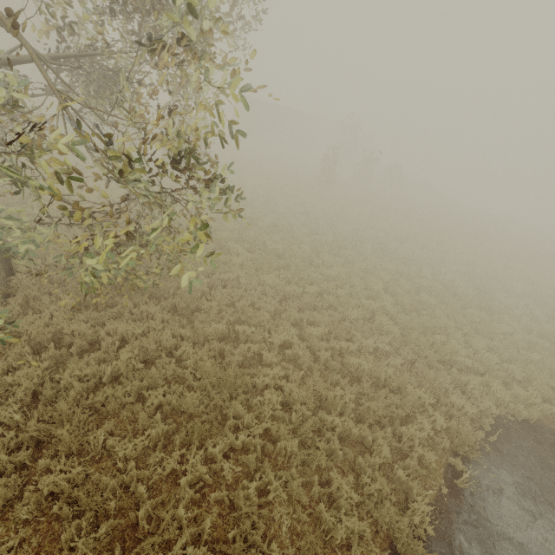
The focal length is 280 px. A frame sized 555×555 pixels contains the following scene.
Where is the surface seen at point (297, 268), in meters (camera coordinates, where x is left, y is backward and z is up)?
(-0.82, -11.20, 0.37)

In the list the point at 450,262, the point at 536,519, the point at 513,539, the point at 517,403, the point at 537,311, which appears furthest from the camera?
the point at 450,262

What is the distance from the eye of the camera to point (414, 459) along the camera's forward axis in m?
5.86

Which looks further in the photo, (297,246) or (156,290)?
(297,246)

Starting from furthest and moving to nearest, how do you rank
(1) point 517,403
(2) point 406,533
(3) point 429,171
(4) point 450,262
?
(3) point 429,171
(4) point 450,262
(1) point 517,403
(2) point 406,533

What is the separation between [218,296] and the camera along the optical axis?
27.3ft

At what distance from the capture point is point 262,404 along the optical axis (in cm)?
603

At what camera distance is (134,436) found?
5148 mm

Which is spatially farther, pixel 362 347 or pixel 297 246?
pixel 297 246

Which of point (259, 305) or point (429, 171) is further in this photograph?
point (429, 171)

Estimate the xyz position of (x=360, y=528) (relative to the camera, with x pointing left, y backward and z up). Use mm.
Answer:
(-1350, -4523, -4092)

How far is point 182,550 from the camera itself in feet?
13.3

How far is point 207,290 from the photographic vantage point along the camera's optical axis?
8.84m

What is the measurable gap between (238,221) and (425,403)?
11457mm

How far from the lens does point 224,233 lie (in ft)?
39.4

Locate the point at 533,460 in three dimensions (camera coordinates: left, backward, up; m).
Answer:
(-6.28, -6.80, -4.49)

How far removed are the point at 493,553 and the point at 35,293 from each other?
36.0 feet

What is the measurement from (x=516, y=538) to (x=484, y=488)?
80 cm

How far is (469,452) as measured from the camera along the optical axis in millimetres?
6062

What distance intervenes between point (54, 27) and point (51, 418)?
6300mm

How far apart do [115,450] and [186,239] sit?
13.2 feet

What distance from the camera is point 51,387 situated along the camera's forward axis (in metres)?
5.38
